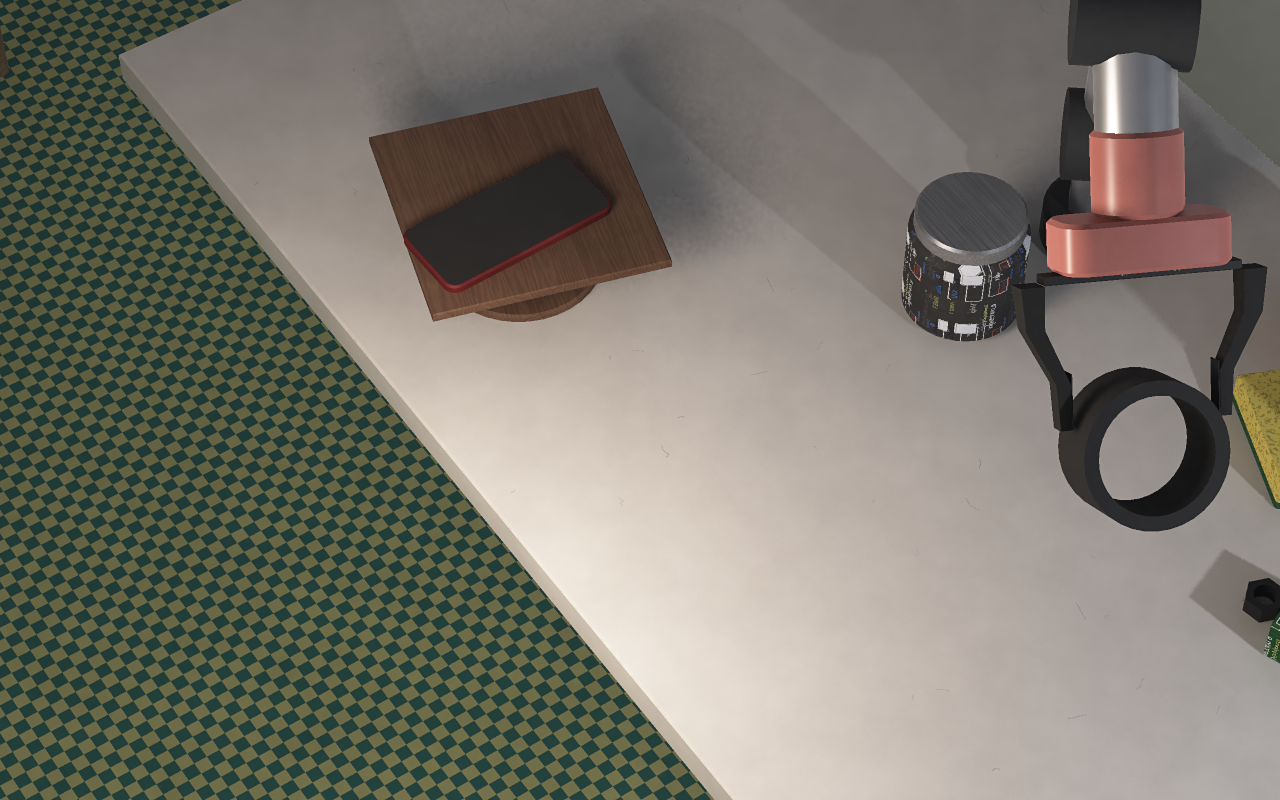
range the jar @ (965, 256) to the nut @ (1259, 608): 0.32 meters.
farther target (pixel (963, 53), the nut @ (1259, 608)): Pixel (963, 53).
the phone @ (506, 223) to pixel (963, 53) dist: 0.45 meters.
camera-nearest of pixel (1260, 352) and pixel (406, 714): Pixel (1260, 352).
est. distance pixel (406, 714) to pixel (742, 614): 0.99 meters.
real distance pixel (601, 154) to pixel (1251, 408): 0.51 meters.
